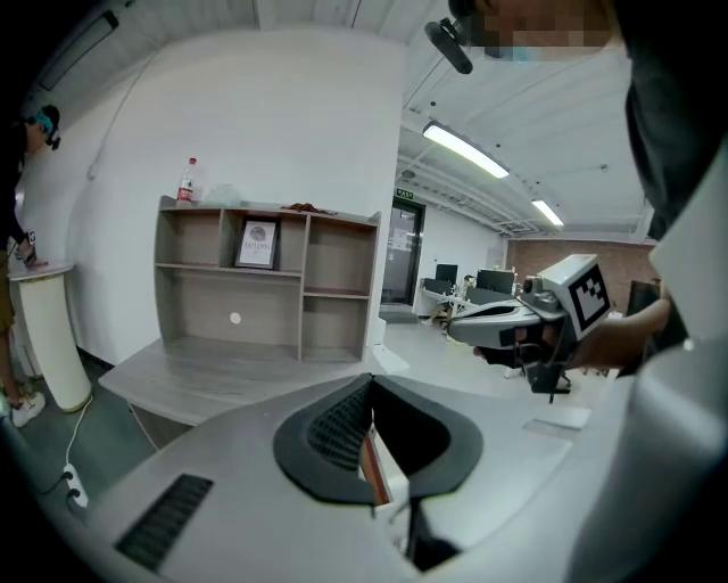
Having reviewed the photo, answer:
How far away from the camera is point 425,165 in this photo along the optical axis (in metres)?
2.139

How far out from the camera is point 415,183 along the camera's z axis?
9.173 feet

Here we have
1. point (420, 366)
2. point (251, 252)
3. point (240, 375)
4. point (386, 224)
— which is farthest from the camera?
point (420, 366)

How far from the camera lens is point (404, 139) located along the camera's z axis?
1752mm

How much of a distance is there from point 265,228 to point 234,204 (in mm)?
151

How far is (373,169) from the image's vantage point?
0.690 m

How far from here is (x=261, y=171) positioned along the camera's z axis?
566mm

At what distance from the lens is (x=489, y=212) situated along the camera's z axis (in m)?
3.096

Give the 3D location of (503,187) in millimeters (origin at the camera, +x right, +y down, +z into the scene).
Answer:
(2325, -1759, 2159)

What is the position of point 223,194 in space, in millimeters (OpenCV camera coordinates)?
(-504, -350, 462)

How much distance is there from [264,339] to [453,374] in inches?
76.45

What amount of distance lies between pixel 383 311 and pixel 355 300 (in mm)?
2745

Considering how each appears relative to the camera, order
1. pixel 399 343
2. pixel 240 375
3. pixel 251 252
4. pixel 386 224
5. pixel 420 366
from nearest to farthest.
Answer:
1. pixel 240 375
2. pixel 251 252
3. pixel 386 224
4. pixel 420 366
5. pixel 399 343

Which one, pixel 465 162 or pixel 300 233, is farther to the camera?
pixel 465 162

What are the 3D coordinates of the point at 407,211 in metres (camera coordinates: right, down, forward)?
(0.880, -1.656, 3.282)

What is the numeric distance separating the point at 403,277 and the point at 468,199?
207.9 cm

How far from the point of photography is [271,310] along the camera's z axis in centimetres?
68.2

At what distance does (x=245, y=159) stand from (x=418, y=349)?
8.505ft

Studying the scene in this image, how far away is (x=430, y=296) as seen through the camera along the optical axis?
322.9 centimetres

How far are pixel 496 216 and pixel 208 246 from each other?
473.7 centimetres

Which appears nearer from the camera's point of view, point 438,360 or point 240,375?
point 240,375

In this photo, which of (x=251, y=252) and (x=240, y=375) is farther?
(x=251, y=252)

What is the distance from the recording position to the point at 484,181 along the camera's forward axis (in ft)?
7.249
